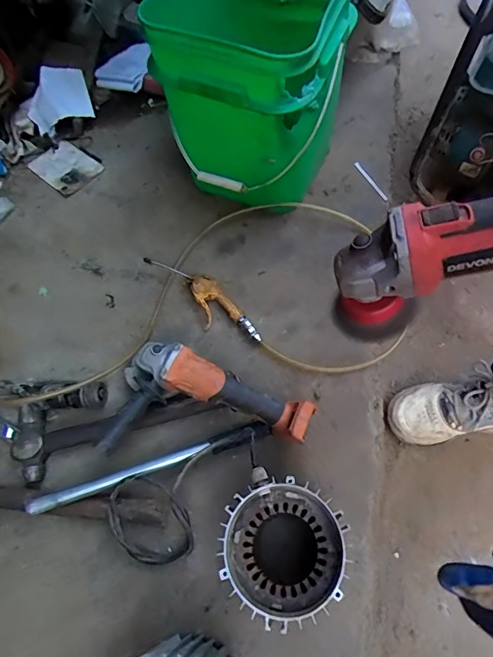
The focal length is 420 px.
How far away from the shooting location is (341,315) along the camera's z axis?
1.408ft

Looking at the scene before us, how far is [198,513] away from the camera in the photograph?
1.957 feet

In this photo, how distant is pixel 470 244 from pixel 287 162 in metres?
0.42

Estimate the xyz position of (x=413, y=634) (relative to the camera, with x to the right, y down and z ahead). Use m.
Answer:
(0.238, 0.438, 0.596)

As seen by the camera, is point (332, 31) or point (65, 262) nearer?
point (332, 31)

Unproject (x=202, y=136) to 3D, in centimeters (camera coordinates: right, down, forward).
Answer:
(-6.9, -30.3, 65.6)

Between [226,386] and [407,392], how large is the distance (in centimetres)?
33.8

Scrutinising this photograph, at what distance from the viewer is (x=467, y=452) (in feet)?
2.34

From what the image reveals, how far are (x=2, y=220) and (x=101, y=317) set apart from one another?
0.758 feet

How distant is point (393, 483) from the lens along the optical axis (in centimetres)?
69.5

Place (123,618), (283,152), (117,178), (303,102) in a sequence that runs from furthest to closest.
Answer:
(117,178) → (283,152) → (303,102) → (123,618)

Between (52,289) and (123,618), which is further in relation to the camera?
(52,289)

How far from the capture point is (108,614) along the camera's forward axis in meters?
0.53

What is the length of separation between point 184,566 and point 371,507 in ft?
0.89

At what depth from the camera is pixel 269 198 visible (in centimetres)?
76.0

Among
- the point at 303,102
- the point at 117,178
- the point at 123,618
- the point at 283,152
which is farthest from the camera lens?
the point at 117,178

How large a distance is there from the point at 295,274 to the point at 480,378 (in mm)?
352

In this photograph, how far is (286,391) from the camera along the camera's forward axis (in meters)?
0.68

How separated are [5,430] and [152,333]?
0.854ft

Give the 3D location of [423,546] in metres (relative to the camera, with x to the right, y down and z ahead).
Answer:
(0.279, 0.344, 0.655)

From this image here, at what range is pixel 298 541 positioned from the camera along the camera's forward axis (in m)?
0.54

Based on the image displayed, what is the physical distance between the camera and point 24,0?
1.523 ft

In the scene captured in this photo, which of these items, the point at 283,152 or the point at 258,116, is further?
the point at 283,152
